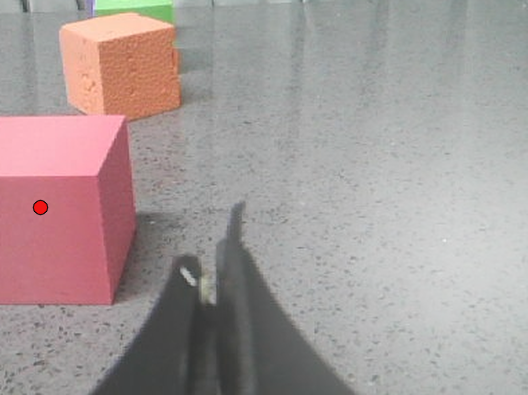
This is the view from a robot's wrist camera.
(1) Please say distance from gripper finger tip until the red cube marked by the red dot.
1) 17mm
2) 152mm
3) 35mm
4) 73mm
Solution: 2
